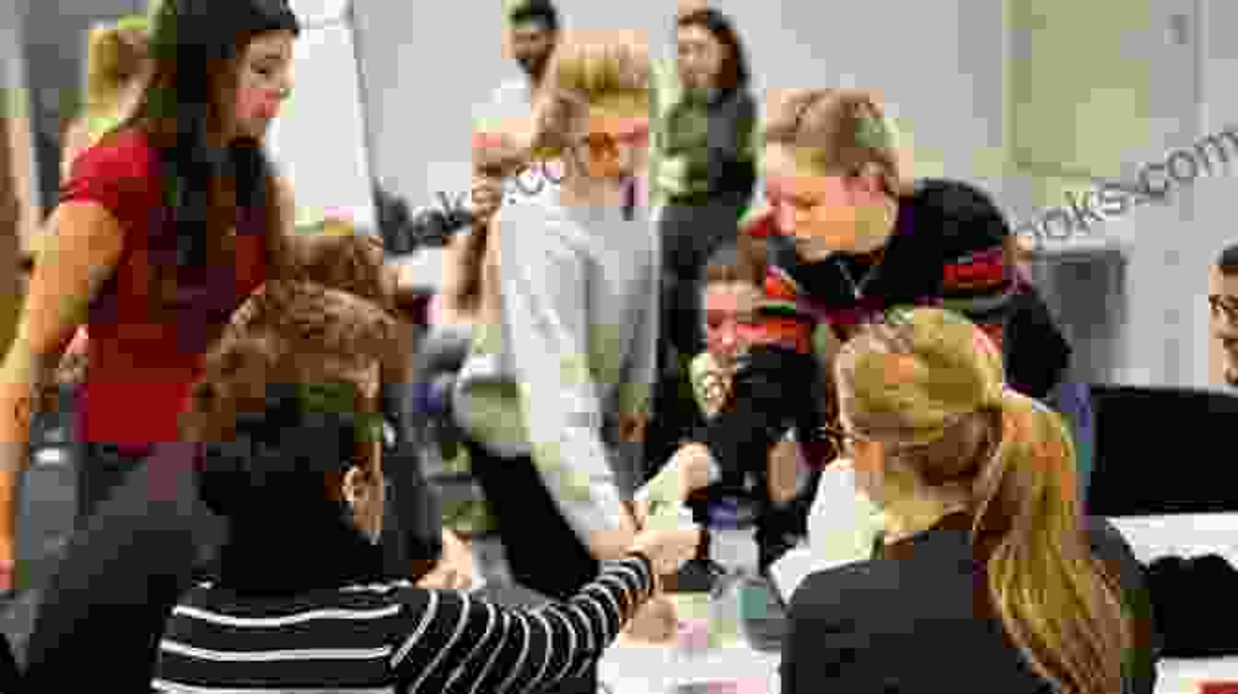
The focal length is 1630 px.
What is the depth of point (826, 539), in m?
2.13
